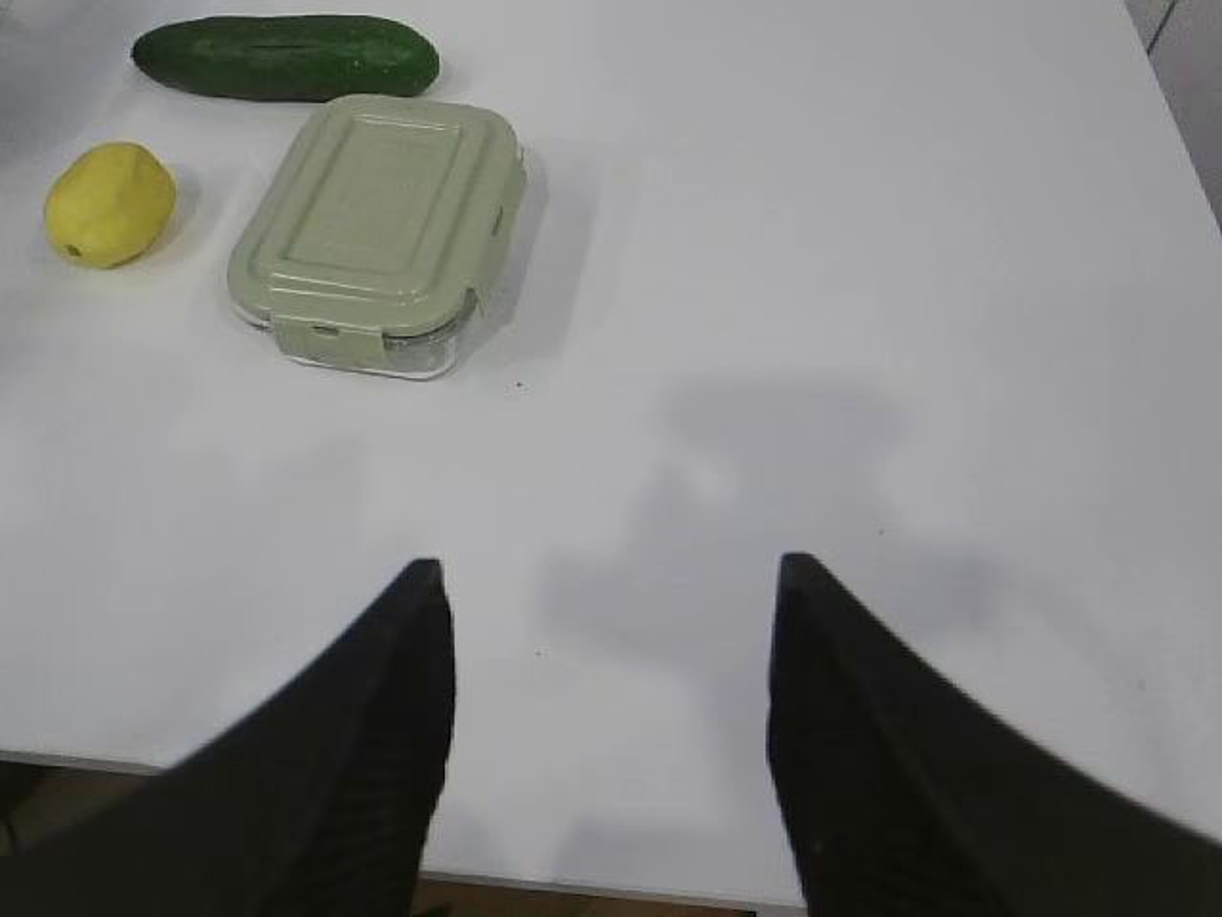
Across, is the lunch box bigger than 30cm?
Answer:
no
